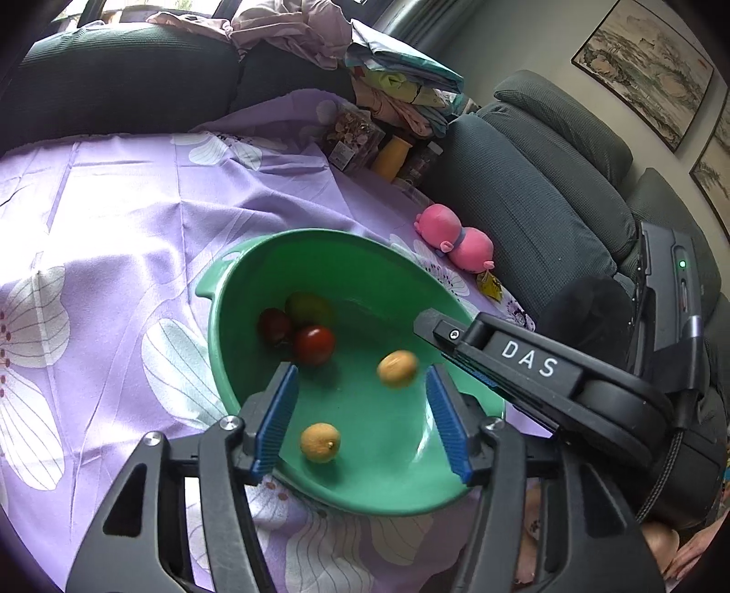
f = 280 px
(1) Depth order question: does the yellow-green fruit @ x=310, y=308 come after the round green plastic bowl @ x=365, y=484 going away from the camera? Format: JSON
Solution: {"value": true}
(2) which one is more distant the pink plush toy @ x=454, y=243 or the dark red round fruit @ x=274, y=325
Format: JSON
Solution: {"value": "pink plush toy"}
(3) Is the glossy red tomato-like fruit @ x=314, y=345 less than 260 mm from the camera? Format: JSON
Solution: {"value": true}
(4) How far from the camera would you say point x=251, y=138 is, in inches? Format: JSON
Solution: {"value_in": 16.4}
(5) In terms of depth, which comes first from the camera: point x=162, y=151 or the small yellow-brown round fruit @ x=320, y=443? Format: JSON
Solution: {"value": "small yellow-brown round fruit @ x=320, y=443"}
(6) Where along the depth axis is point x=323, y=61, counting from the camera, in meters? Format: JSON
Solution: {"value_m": 0.426}
